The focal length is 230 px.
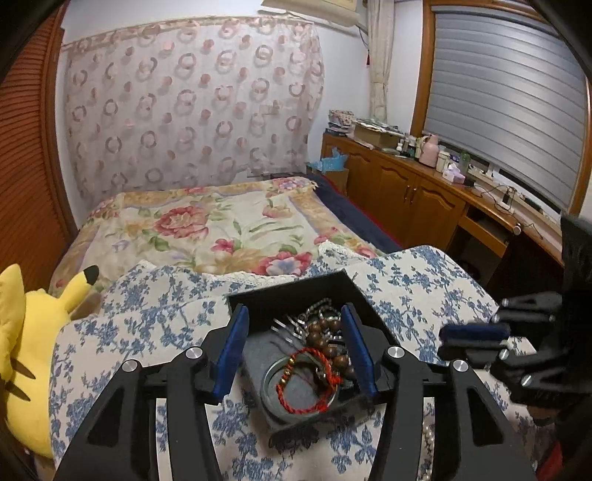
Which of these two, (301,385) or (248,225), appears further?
(248,225)

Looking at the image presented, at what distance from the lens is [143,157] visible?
1443mm

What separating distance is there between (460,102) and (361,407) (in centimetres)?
200.4

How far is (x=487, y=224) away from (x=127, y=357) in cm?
152.1

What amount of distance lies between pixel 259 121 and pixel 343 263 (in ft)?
5.265

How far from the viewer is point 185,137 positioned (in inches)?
60.30

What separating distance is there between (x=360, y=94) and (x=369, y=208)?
1279 mm

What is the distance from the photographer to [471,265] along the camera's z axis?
1.241 meters

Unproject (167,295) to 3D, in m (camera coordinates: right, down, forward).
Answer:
(-0.327, 0.111, 0.507)

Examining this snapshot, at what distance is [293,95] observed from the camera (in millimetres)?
1662

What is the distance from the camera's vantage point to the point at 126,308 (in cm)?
45.1

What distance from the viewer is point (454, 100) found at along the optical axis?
1.156 m

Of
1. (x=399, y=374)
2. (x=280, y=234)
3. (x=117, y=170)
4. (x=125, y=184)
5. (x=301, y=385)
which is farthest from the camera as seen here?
(x=125, y=184)

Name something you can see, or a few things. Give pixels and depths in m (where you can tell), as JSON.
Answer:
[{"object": "jewelry box", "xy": [325, 283], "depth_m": 0.246}, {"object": "red cord bracelet", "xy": [305, 383]}, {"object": "metal bangle", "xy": [272, 397]}]

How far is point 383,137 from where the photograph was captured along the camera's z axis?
58.07 inches

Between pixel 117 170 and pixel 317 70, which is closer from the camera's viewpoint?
pixel 117 170

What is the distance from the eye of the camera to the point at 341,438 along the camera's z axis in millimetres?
150

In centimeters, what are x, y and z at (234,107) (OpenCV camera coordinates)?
(-50.6, -119.3, 156.6)
